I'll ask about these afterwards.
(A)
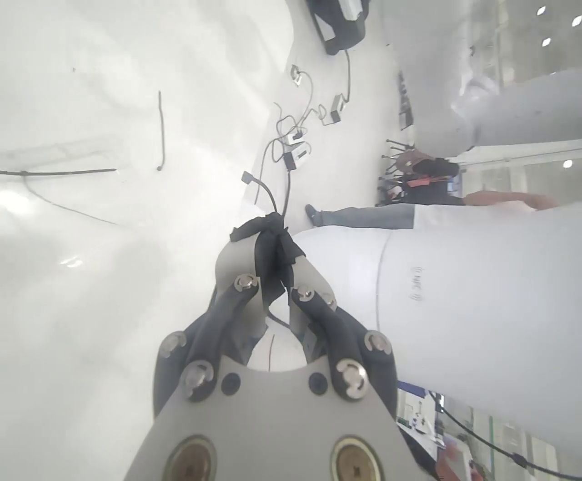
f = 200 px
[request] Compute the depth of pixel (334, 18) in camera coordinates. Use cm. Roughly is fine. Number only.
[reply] 169
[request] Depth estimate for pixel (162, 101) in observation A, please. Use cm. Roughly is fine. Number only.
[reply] 25
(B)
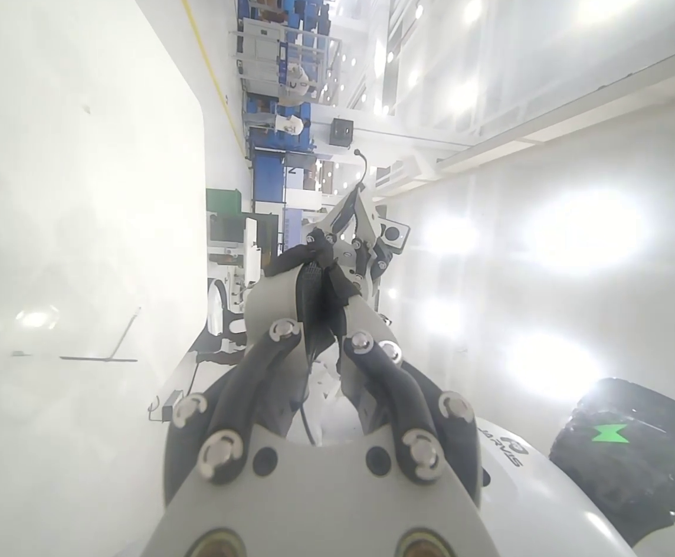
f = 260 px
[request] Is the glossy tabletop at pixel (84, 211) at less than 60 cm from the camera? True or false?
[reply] true
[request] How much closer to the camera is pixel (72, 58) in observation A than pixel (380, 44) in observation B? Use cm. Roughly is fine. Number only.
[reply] 482
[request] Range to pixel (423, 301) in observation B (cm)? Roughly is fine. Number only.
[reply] 501
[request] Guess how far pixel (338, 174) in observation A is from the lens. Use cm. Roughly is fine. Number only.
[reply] 230
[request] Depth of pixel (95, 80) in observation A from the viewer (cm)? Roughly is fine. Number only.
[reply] 20
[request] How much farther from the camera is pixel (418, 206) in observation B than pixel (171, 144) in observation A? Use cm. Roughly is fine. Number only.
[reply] 491
